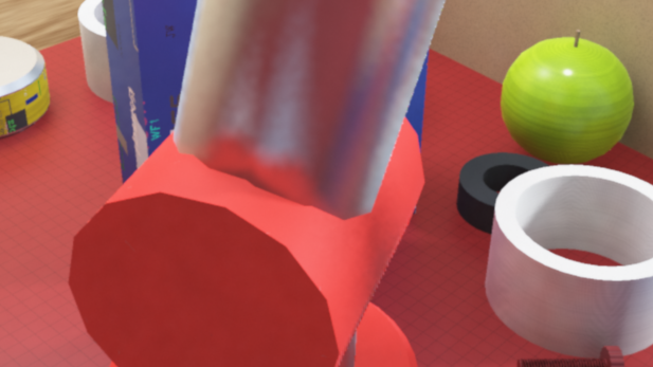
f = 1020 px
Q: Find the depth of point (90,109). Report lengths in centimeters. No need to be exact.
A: 66
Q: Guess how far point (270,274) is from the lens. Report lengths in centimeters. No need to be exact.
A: 32
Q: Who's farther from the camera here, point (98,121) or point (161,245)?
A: point (98,121)
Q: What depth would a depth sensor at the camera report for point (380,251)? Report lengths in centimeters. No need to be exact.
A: 36
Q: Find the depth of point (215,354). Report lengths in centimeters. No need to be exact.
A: 35
